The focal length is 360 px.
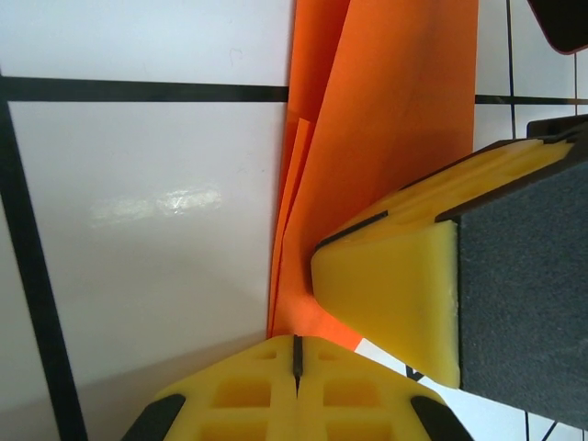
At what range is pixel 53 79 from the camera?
6.3 cm

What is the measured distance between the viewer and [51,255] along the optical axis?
0.210 ft

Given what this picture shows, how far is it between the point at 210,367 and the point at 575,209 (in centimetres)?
7.5

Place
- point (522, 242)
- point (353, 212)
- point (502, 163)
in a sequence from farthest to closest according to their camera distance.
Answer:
point (353, 212), point (502, 163), point (522, 242)

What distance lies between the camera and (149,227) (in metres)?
0.07

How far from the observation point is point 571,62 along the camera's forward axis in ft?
0.75

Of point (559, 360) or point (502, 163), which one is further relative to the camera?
point (502, 163)

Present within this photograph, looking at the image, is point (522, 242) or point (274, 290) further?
point (274, 290)

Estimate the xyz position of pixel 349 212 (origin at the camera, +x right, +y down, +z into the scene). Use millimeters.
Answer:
(17, -3, 109)

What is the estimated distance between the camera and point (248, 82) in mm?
87

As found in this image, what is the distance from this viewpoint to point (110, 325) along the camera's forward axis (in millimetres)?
70

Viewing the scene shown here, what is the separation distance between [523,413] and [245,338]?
0.19 metres

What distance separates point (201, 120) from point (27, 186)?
0.04m

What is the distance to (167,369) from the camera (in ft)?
0.25

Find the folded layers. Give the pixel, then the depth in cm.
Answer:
(386, 120), 11.7 cm

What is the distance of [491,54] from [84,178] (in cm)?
17.4

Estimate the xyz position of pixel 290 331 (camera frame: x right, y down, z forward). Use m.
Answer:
(0.000, 0.029, 0.096)

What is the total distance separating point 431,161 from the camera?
134 mm
